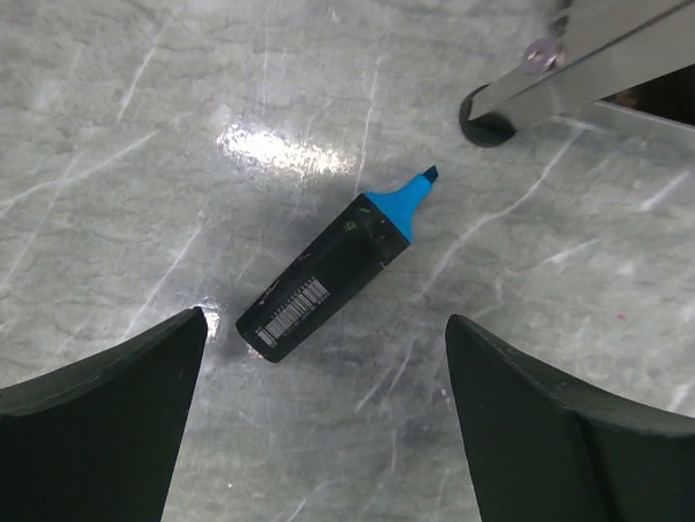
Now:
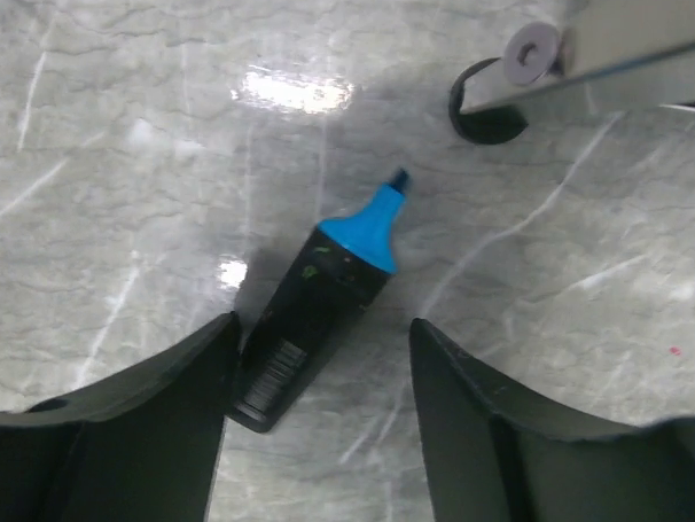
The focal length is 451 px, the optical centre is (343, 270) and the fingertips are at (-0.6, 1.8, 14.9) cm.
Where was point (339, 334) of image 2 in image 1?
[360, 280]
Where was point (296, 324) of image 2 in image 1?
[327, 268]
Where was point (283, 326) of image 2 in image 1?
[316, 268]
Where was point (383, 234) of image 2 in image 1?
[411, 209]
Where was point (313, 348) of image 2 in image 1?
[337, 289]
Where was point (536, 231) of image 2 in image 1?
[520, 214]
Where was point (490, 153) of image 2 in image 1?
[488, 153]
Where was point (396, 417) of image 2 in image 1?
[405, 368]
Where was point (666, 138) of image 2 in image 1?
[611, 152]
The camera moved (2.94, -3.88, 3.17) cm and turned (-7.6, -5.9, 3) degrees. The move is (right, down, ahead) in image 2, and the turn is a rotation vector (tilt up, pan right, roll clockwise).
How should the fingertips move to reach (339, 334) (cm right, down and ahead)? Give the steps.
In image 1: (360, 280)
Lens distortion: small
Corrected for the turn = (360, 280) rotated by (7.6, 5.9, -3) degrees = (406, 218)
Parallax in y = 218 - 334 = -116 px
Pixels from centre = 218 - 270 = -52 px
Depth = (focal length × move down - pixels from centre × move ahead) / parallax = (451 × (-3.88) - (-52) × 3.17) / (-116) = (-1749.88 - (-164.84)) / (-116) = -1585.04 / (-116) = 13.7 cm
Right of the camera = (x - centre x) × depth / focal length = (339 - 343) × 13.7 / 451 = -0.1 cm
Down from the camera = (y - centre y) × depth / focal length = (334 - 270) × 13.7 / 451 = 1.9 cm
From the fingertips = (right, down, depth) - fingertips = (-0.1, 1.9, 13.7) - (-0.6, 1.8, 14.9) = (0.5, 0.1, -1.2) cm
Between the fingers? yes
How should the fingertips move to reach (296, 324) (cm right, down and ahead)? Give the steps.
In image 1: (327, 268)
Lens distortion: small
Corrected for the turn = (327, 268) rotated by (7.6, 5.9, -3) degrees = (372, 207)
Parallax in y = 207 - 324 = -117 px
Pixels from centre = 207 - 270 = -63 px
Depth = (focal length × move down - pixels from centre × move ahead) / parallax = (451 × (-3.88) - (-63) × 3.17) / (-117) = (-1749.88 - (-199.71)) / (-117) = -1550.17 / (-117) = 13.2 cm
Right of the camera = (x - centre x) × depth / focal length = (296 - 343) × 13.2 / 451 = -1.4 cm
Down from the camera = (y - centre y) × depth / focal length = (324 - 270) × 13.2 / 451 = 1.6 cm
From the fingertips = (right, down, depth) - fingertips = (-1.4, 1.6, 13.2) - (-0.6, 1.8, 14.9) = (-0.8, -0.2, -1.7) cm
Between the fingers? maybe
